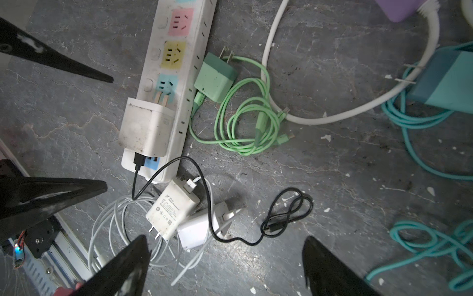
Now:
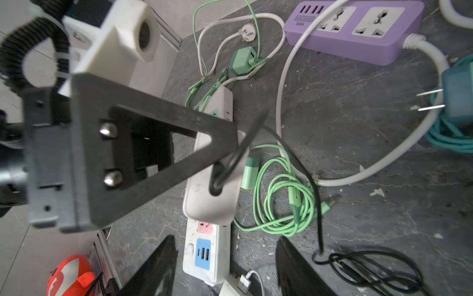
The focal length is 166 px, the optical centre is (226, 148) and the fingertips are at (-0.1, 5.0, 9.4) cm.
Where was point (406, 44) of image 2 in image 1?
[422, 7]
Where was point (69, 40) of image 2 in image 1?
out of view
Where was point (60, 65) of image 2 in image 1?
out of view
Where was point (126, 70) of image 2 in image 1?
out of view
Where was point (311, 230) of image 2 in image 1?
[263, 154]
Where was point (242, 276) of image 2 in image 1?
[189, 180]
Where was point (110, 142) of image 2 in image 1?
out of view
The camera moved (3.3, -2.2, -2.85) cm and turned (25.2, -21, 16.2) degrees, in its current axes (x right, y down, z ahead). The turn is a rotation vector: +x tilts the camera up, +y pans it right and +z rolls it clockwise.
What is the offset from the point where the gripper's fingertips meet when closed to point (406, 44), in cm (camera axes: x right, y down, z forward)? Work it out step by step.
Match in image 1: (422, 7)
Lens distortion: small, but non-square pixels can throw off triangulation
Depth ~ 17.9 cm
Right of the camera ~ 19.5 cm
Down from the camera ~ -10.4 cm
From the fingertips = (right, down, depth) - fingertips = (19.5, -10.4, 17.9) - (-0.1, 5.0, 9.4) = (19.6, -15.4, 8.5) cm
Would the fingertips close on that exact spot? no
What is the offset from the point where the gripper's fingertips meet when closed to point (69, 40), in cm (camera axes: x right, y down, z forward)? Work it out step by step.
Match in image 1: out of view, so can't triangulate
Depth ~ 11.9 cm
Right of the camera ~ -11.3 cm
Down from the camera ~ -7.3 cm
From the fingertips = (right, down, depth) - fingertips = (-11.3, -7.3, 11.9) - (-0.1, 5.0, 9.4) = (-11.2, -12.3, 2.5) cm
Would the fingertips close on that exact spot? no
